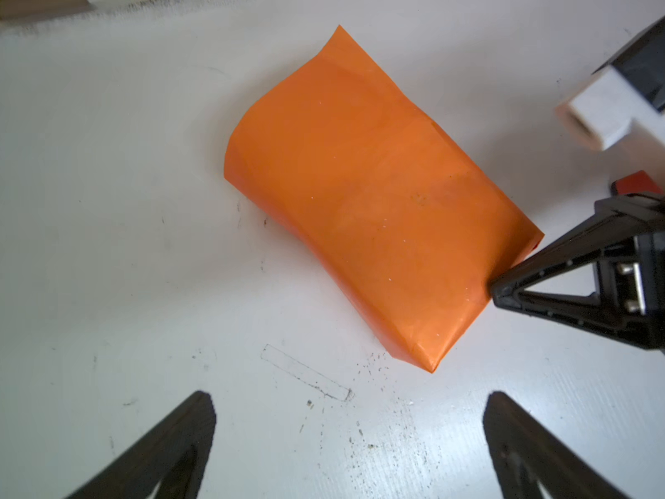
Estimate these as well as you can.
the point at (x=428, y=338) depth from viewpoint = 18.9 centimeters
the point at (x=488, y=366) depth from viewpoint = 25.3 centimeters
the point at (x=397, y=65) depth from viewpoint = 31.6 centimeters
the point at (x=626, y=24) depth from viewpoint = 33.4 centimeters
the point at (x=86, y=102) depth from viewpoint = 30.1 centimeters
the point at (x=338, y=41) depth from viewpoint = 24.2 centimeters
